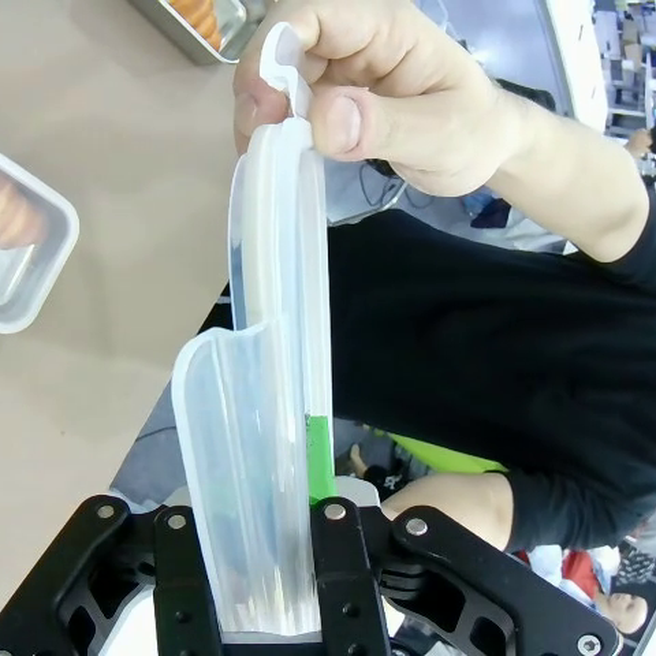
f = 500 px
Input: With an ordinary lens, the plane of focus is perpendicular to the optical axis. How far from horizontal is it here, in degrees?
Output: Approximately 51°
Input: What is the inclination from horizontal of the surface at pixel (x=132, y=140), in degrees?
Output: Approximately 0°
